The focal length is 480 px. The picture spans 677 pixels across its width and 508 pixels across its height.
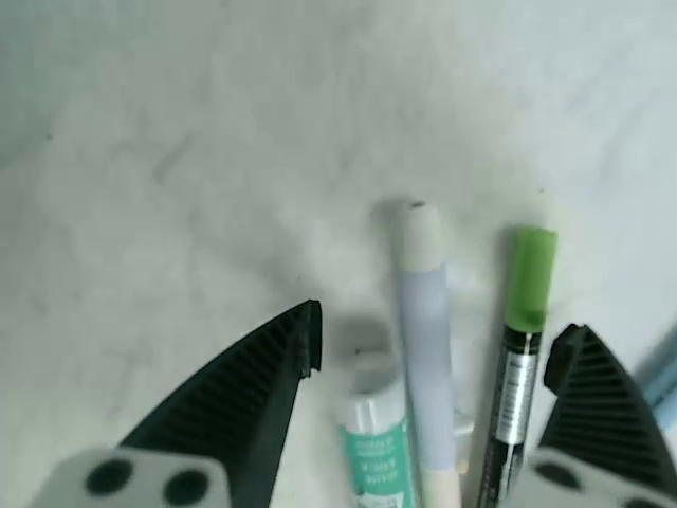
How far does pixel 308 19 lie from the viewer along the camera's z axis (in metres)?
0.110

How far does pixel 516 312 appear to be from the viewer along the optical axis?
0.132 meters

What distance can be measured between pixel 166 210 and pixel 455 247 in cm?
7.8

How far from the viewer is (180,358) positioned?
0.142m

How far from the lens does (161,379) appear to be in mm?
145

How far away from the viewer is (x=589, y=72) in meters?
0.114

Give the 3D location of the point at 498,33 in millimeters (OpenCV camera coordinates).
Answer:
(35, -51, 111)

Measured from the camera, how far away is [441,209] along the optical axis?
0.125 meters

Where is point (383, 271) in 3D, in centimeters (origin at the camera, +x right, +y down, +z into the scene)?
(1.0, 0.5, 13.2)

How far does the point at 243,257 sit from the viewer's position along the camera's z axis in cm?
13.0

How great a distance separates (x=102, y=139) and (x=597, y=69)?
4.79 inches

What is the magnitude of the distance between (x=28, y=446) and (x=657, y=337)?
0.197m

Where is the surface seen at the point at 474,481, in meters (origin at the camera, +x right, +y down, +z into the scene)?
(0.042, 0.075, 0.160)

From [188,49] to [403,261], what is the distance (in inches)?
2.92

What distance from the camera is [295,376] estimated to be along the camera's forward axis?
118mm

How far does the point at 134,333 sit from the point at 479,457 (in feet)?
0.378

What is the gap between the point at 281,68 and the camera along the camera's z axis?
0.372ft

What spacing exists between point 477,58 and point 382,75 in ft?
0.074
